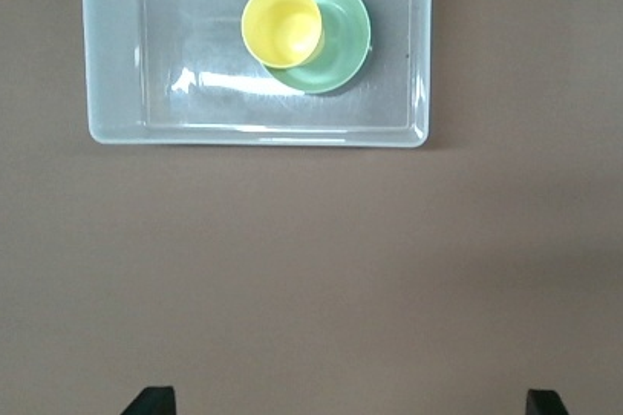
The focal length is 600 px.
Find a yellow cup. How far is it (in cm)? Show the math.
Location: (280, 17)
Endpoints: (242, 26), (322, 26)
Span in pixels = 322 − 242 = 80 px
True span ≈ 7.2 cm
Depth = focal length × true span ÷ span in pixels = 600 × 7.2 ÷ 80 = 54.0 cm
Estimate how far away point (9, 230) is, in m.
0.672
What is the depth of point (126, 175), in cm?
66.3
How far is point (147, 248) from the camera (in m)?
0.674
